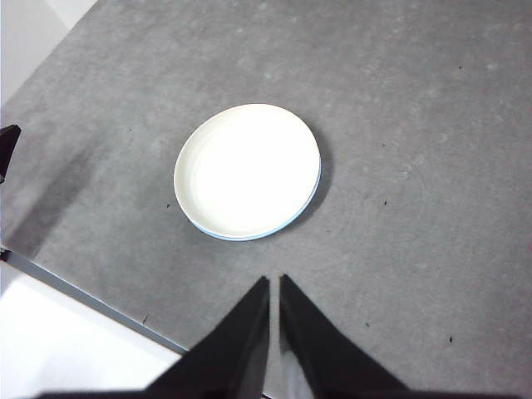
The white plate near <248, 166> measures 20.1 centimeters across.
